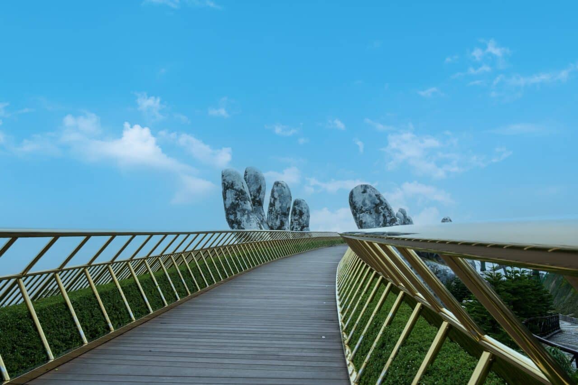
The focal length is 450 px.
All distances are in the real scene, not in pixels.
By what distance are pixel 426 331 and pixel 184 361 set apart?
2.88m

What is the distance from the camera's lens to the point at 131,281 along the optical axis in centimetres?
809

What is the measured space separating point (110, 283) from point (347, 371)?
4873 millimetres

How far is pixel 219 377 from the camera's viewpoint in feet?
15.1

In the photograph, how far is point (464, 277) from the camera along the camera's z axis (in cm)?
202

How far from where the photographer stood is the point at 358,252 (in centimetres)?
683

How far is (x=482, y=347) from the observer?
8.02ft

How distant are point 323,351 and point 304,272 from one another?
931 centimetres

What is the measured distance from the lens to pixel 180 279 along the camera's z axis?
403 inches

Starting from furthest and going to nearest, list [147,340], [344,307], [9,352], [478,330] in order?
[344,307] > [147,340] > [9,352] > [478,330]

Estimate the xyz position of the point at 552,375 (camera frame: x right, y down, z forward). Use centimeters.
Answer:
(106, 74, 180)

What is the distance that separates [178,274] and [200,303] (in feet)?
4.74

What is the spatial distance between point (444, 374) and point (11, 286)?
5.17 metres

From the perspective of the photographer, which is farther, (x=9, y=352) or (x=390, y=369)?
(x=9, y=352)

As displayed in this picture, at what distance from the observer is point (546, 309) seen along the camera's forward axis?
5781 millimetres

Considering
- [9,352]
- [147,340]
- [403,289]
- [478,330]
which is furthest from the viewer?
[147,340]

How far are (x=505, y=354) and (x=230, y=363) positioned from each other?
357 centimetres

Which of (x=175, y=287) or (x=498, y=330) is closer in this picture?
(x=498, y=330)

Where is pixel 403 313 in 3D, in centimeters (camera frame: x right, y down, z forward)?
(117, 123, 456)

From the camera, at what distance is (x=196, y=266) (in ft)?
38.9

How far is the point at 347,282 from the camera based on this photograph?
955cm

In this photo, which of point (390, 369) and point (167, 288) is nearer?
point (390, 369)

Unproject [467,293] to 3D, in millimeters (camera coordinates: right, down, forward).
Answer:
(2396, 1351, 6016)
